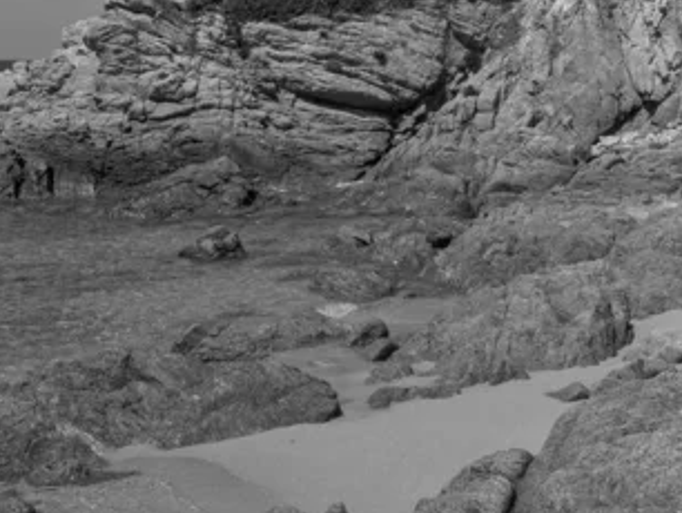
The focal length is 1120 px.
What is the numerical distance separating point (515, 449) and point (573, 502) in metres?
2.06

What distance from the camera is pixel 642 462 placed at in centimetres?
1272

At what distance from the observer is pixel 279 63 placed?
154 ft

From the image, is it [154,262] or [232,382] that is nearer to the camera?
[232,382]

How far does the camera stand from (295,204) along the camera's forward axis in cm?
4277

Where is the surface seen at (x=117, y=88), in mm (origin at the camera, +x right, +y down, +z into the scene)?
(-9181, -6923, 46836)

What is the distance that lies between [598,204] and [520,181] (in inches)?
221

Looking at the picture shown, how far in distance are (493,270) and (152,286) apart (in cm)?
866

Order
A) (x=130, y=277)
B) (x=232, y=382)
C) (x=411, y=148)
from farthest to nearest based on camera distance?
(x=411, y=148), (x=130, y=277), (x=232, y=382)

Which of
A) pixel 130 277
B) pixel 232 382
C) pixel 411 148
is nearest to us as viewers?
pixel 232 382

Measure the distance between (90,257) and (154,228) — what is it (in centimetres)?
550

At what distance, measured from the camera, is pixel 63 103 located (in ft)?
154

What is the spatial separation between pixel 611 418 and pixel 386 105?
3381 centimetres

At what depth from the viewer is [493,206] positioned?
122 ft

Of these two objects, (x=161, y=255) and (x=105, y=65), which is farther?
(x=105, y=65)

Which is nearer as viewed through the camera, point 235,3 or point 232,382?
point 232,382

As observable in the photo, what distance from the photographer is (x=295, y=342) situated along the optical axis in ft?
72.3

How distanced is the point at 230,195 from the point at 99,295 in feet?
49.3

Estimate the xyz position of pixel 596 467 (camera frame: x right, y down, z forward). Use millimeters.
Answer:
(3009, 2484, 13107)

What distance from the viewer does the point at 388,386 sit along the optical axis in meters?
18.9

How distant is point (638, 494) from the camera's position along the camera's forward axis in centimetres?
1236

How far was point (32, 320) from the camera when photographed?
25.6 m

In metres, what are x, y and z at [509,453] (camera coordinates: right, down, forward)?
(2.16, 2.53, 14.33)
